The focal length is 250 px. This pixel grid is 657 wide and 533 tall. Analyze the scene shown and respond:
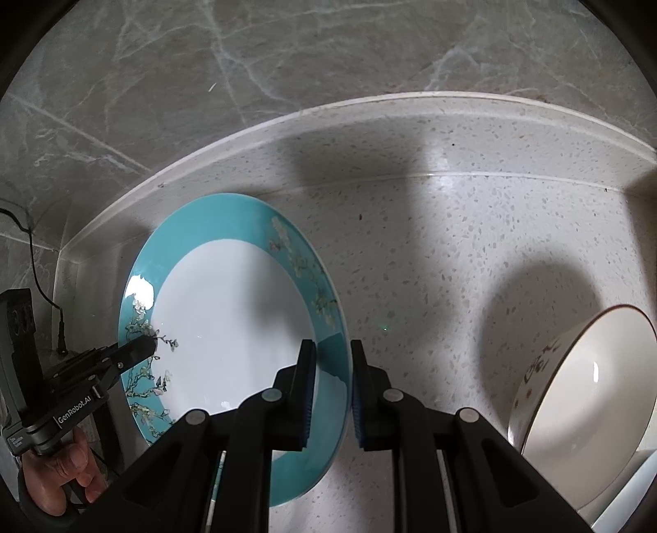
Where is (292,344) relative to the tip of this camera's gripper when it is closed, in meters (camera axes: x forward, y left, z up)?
(0.009, 0.022, 0.001)

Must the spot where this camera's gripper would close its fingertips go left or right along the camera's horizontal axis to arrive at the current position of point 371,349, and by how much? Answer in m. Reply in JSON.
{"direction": "right", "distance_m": 0.022}

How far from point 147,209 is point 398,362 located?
0.233 metres

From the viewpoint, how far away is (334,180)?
156 millimetres

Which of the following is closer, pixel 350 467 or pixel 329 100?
pixel 329 100

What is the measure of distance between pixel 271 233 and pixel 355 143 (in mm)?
67

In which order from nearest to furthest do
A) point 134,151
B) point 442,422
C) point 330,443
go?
point 442,422, point 330,443, point 134,151

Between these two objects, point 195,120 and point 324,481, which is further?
point 324,481

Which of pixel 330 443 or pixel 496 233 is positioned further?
pixel 496 233

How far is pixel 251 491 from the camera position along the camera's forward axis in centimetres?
4.0

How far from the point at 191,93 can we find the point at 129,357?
0.628 ft

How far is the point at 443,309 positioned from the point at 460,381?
0.042 m

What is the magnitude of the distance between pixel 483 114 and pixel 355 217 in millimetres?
98

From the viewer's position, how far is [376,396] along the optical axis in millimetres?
79

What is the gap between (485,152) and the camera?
4.41 inches

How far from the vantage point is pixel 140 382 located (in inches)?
6.31

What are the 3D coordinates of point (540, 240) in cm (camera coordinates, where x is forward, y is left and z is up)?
(11.4, -12.9, 2.5)

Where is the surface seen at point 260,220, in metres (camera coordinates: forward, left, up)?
(0.135, 0.039, 0.034)

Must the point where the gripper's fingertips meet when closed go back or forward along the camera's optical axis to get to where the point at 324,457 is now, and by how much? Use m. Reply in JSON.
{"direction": "back", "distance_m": 0.036}

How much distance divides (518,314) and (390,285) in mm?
79

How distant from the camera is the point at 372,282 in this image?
0.469ft

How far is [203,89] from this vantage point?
0.086 metres

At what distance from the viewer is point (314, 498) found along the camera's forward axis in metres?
0.126

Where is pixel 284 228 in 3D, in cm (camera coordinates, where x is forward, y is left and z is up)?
(12.6, 2.3, 2.7)

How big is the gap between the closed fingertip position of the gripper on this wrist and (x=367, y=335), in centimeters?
2.3

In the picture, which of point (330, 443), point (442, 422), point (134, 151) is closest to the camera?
point (442, 422)

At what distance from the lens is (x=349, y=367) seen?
97 mm
